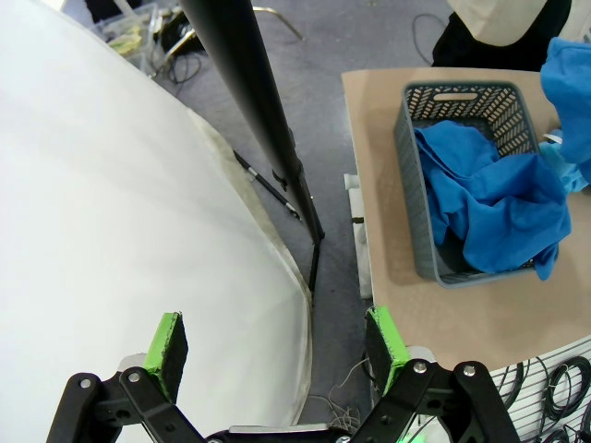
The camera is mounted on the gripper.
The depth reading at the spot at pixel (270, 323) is 79 cm.
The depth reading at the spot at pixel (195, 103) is 158 cm.
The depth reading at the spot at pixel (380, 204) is 56 cm.
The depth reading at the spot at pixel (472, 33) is 70 cm.
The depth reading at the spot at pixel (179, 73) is 162 cm.
